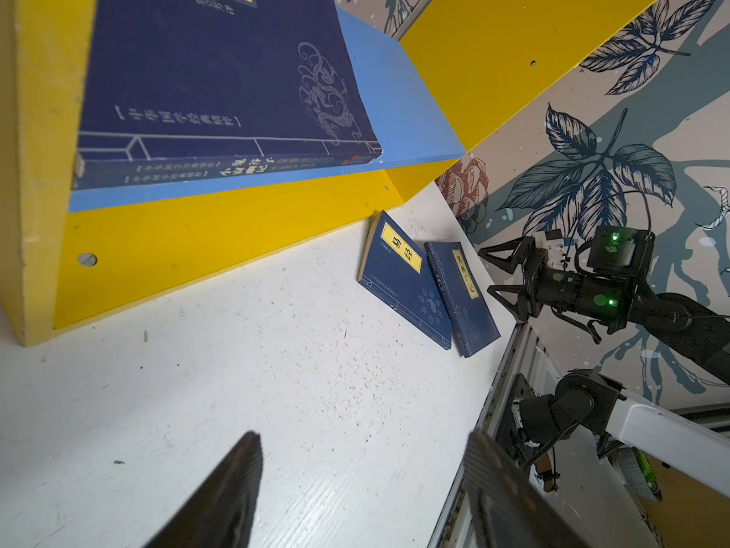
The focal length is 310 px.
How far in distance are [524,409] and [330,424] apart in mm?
369

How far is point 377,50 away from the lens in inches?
15.35

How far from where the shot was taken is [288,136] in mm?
162

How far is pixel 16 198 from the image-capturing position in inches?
3.61

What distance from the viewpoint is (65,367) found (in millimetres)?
187

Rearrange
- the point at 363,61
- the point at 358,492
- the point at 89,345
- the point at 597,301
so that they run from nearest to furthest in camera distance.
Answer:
the point at 89,345, the point at 358,492, the point at 363,61, the point at 597,301

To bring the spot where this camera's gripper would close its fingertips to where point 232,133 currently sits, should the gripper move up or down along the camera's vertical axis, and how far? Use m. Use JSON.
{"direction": "up", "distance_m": 0.107}

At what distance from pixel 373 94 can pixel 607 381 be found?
19.21 inches

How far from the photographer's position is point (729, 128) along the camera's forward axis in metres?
0.505

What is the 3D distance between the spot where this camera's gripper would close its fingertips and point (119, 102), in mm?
133

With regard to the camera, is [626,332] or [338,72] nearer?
[338,72]

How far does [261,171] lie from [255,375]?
172 mm

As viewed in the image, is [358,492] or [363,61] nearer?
[358,492]

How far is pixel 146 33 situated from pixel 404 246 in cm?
39.9

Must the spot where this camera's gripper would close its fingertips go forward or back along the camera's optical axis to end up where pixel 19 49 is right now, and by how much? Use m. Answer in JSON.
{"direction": "back", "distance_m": 0.034}

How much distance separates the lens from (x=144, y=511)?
18.6 cm

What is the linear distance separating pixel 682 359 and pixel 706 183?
0.327 m

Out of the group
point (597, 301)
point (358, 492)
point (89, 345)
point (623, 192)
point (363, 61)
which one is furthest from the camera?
point (623, 192)

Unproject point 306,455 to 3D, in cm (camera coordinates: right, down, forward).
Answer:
(-5.0, 14.4, 26.5)

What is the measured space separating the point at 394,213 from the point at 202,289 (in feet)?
1.178

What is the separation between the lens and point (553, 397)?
483mm

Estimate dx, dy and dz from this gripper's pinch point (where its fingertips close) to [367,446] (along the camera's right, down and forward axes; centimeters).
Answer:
(0.4, 11.1, 21.5)

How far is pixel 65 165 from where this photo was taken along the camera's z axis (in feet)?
0.296

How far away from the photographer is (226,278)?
28.1 centimetres

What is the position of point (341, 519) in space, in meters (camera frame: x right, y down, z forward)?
(-0.020, 0.192, 0.263)

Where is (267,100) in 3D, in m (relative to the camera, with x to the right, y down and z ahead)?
(-0.050, -0.084, 0.157)

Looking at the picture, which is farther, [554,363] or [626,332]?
[554,363]
